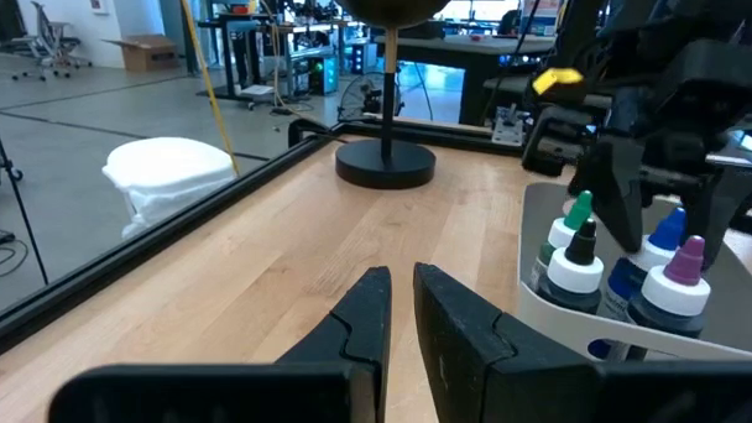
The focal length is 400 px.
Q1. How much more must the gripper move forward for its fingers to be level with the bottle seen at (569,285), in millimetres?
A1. approximately 105 millimetres

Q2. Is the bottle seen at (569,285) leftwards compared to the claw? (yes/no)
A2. no

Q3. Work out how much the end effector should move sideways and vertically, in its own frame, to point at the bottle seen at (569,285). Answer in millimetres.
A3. right: 110 millimetres, down: 67 millimetres

